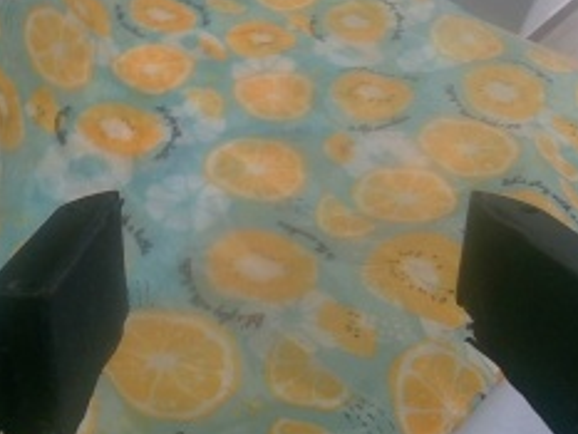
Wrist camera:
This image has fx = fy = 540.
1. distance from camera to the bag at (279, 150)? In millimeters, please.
292
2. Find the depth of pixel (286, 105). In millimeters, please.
319
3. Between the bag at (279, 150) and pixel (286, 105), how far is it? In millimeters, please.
41
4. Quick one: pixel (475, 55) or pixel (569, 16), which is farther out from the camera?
pixel (569, 16)
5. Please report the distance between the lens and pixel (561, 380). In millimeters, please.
79
